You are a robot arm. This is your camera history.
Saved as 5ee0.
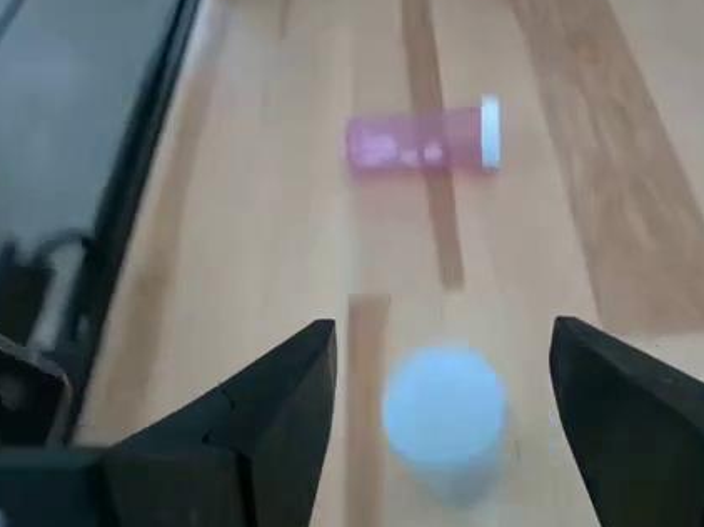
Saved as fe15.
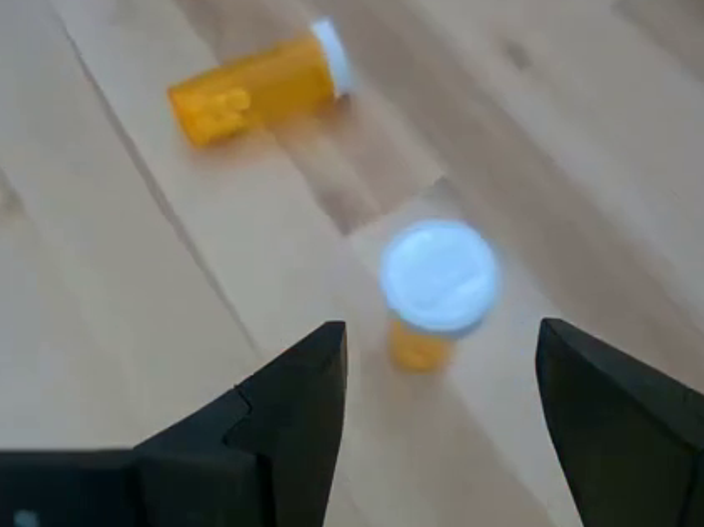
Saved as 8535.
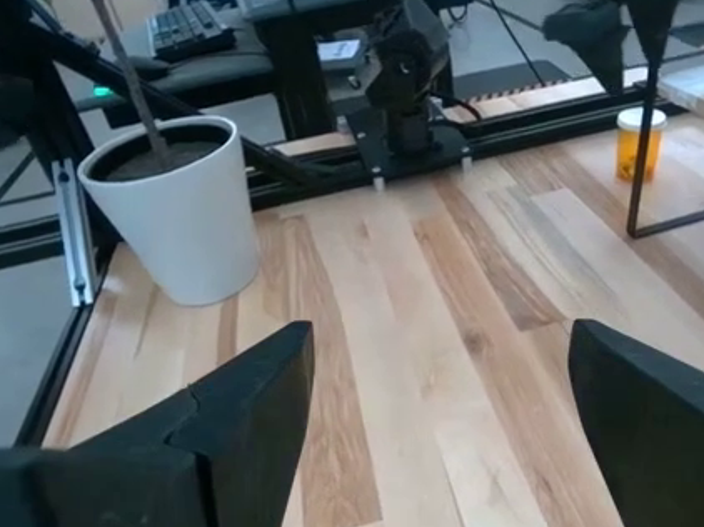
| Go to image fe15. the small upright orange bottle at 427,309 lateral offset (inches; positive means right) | -0.1 |
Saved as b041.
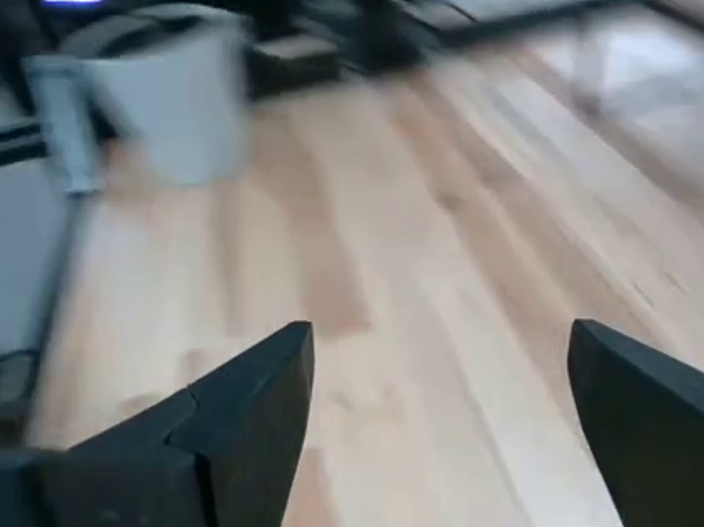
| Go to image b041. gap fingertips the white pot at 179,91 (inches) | 17.7 |
